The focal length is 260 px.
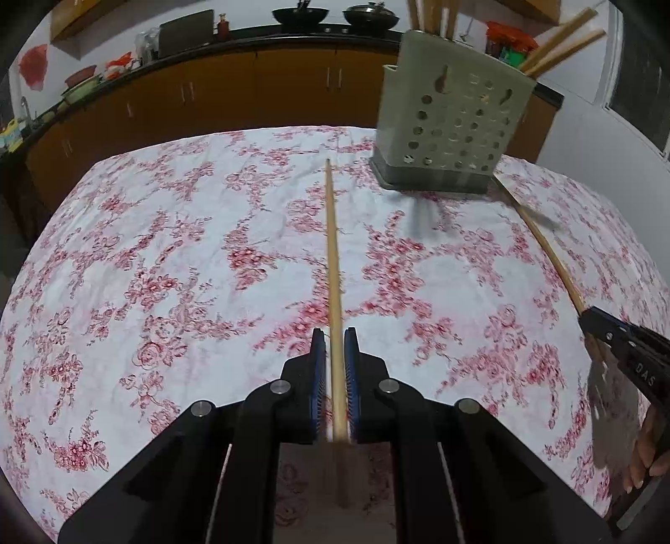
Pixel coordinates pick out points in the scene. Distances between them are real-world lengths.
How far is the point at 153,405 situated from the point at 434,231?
222 millimetres

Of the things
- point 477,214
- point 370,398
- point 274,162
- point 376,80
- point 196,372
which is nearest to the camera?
point 370,398

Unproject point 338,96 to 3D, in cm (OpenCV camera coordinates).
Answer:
(2.4, -89.2, 110.2)

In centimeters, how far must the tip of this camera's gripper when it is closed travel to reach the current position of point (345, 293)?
3.1

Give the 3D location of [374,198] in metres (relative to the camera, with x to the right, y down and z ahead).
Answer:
(0.034, -0.062, 0.212)

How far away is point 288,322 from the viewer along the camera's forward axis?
0.137 m

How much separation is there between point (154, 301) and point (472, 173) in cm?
29.3

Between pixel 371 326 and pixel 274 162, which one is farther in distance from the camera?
pixel 274 162

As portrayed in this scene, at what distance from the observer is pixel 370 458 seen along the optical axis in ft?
0.312

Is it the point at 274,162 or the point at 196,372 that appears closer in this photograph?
the point at 196,372

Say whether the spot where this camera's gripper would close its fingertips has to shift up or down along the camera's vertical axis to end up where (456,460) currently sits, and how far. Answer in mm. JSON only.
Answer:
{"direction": "down", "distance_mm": 18}

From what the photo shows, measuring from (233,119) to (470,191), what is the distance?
4.387 feet

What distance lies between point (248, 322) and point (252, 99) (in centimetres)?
134.4

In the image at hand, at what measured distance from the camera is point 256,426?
0.059m

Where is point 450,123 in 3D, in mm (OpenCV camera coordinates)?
(97, -123, 174)

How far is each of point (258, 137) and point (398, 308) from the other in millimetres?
264

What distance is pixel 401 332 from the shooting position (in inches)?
5.41

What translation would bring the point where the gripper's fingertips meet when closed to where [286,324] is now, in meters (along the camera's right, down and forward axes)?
(-0.026, -0.006, 0.005)

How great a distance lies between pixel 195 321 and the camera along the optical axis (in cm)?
13.1

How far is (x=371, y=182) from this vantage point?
0.227m

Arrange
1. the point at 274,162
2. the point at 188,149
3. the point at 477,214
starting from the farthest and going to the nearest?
the point at 188,149 > the point at 274,162 > the point at 477,214

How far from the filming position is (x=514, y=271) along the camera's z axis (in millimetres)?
172

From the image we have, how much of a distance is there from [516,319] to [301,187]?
0.658 ft

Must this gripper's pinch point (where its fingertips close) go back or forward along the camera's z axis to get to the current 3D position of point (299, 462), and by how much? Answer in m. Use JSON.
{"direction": "back", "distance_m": 0.038}

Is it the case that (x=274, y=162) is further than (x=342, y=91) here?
No

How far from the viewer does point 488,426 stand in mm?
55

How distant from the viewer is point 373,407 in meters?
0.070
